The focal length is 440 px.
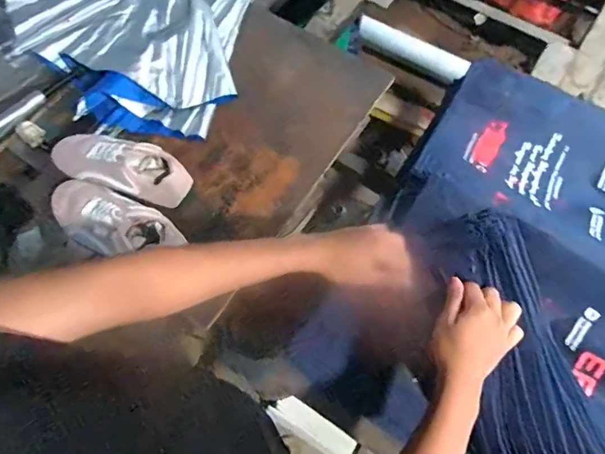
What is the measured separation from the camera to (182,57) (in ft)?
2.617

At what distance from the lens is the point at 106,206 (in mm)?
640

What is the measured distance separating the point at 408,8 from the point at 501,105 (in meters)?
1.362

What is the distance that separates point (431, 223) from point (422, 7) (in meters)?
1.630

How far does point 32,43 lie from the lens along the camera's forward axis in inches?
31.08

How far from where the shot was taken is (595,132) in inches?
29.46

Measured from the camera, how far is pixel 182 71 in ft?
2.609

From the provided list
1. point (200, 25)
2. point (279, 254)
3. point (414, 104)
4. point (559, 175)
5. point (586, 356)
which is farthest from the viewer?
point (414, 104)

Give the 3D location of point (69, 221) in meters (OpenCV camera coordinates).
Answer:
(-0.364, -0.009, 0.669)

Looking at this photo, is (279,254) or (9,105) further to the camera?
(9,105)

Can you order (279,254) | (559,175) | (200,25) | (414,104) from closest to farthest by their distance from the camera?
(279,254) → (559,175) → (200,25) → (414,104)

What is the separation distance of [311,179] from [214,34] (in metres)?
0.339

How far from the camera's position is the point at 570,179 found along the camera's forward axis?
2.370 ft

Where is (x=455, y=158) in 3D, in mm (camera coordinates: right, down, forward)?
(242, -108, 698)

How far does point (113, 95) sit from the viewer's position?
0.755 metres

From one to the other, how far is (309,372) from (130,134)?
1.685 feet

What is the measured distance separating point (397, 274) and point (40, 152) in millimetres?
696

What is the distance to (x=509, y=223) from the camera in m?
0.587

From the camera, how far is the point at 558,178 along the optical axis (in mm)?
723

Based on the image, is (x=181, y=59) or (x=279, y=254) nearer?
(x=279, y=254)

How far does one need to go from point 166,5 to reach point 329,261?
641 millimetres

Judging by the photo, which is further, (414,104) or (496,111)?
(414,104)

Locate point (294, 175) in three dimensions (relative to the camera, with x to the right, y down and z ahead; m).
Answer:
(-0.015, -0.093, 0.791)
